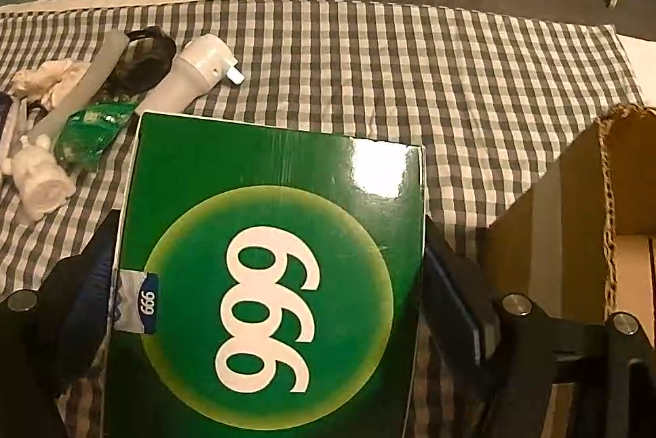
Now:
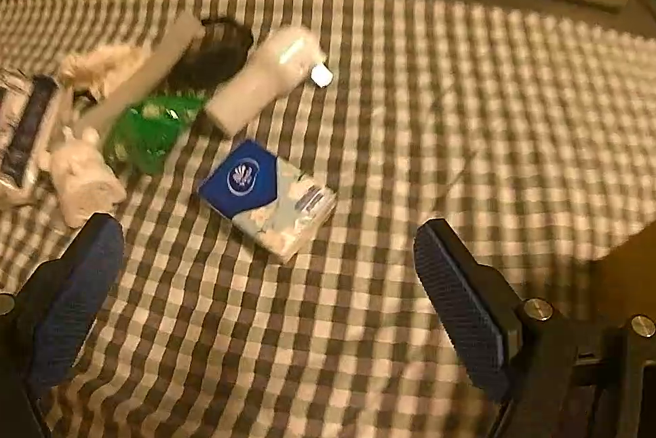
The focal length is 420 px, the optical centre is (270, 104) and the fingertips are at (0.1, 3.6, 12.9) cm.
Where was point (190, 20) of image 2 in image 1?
[120, 36]
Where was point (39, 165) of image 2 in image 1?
[3, 170]
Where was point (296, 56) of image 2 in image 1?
[210, 62]
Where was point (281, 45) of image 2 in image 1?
[198, 53]
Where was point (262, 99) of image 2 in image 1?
[184, 100]
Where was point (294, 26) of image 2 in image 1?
[211, 34]
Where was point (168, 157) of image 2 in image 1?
[108, 155]
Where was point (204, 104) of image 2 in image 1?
[135, 108]
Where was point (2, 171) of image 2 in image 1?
out of view
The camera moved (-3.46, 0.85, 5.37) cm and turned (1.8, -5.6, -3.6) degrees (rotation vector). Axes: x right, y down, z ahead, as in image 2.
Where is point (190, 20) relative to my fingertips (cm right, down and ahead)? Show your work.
Match in image 1: (120, 36)
Lens distortion: too large to triangulate
Depth ≈ 32.6 cm
Right of the camera = (x − centre x) × depth / focal length = (190 − 270) × 32.6 / 420 = -6.2 cm
Down from the camera = (y − centre y) × depth / focal length = (20 − 104) × 32.6 / 420 = -6.5 cm
Offset = (right, down, depth) − fingertips = (-6.2, -6.5, 32.6) − (0.1, 3.6, 12.9) = (-6.3, -10.1, 19.7) cm
Is that point where the fingertips would close? no
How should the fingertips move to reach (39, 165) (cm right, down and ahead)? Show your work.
Match in image 1: (3, 170)
Lens distortion: too large to triangulate
Depth ≈ 30.5 cm
Right of the camera ≈ -19.0 cm
Down from the camera ≈ 5.0 cm
Offset = (right, down, depth) − fingertips = (-19.0, 5.0, 30.5) − (0.1, 3.6, 12.9) = (-19.1, 1.4, 17.6) cm
Is that point where the fingertips would close? no
